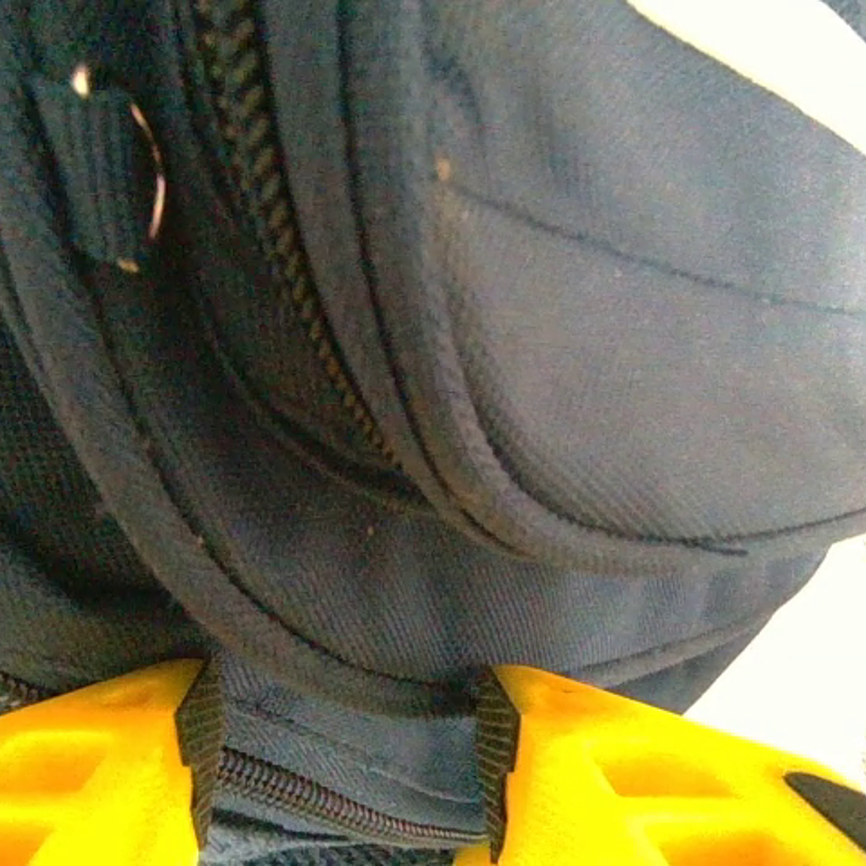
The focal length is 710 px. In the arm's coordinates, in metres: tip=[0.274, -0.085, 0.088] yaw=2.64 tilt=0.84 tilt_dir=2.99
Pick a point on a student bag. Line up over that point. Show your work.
Student bag: pixel (374, 542)
Where the gripper would land: (349, 698)
Error right in the image: about 0.000 m
Error up in the image: about 0.023 m
Image right, in the arm's axes = (cos(yaw), sin(yaw)) = (cos(2.64), sin(2.64)) = (-0.877, 0.481)
Image up, in the arm's axes = (-sin(yaw), cos(yaw)) = (-0.481, -0.877)
Move = error right * image right + error up * image up = 0.000 * (-0.877, 0.481) + 0.023 * (-0.481, -0.877) = (-0.011, -0.020) m
Target = tip + move = (0.274, -0.085) + (-0.011, -0.020) = (0.263, -0.105) m
Distance to move = sqrt((-0.011)^2 + (-0.020)^2) = 0.023 m
Lined up before moving (within 0.02 m)? 0.023 >= 0.02, so no
